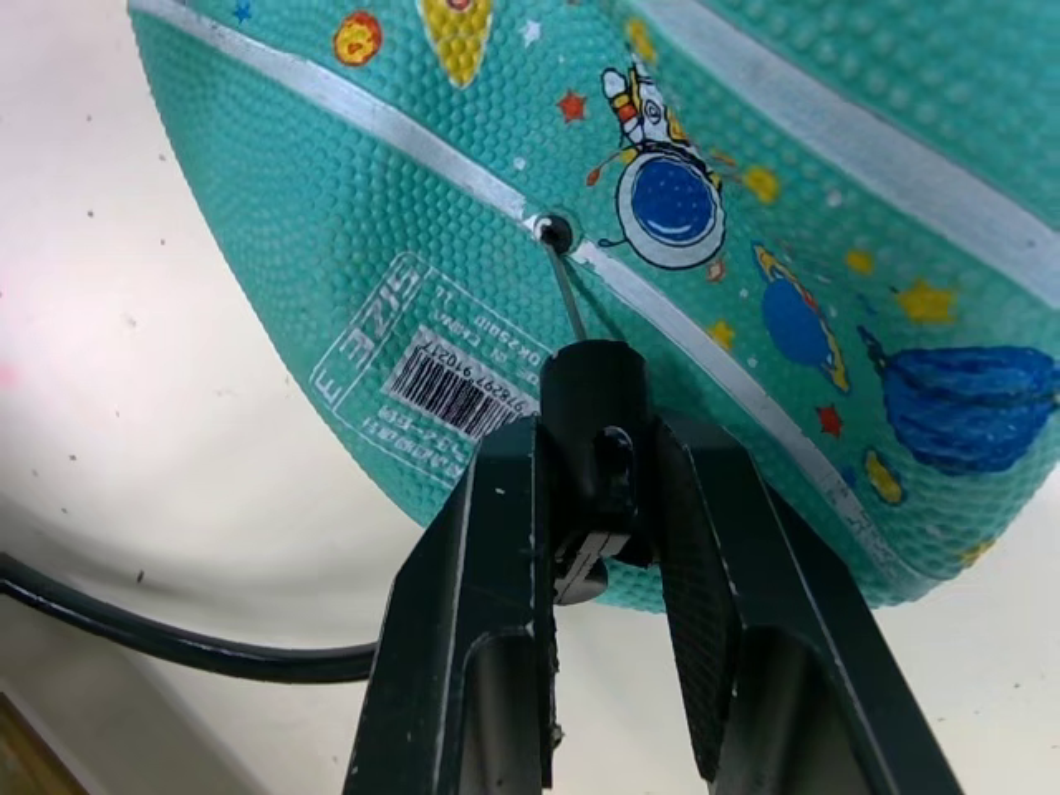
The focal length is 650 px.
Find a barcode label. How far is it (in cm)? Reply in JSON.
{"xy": [436, 376], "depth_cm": 12.4}
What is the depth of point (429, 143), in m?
0.113
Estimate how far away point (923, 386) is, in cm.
7.3
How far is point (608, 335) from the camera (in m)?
0.116
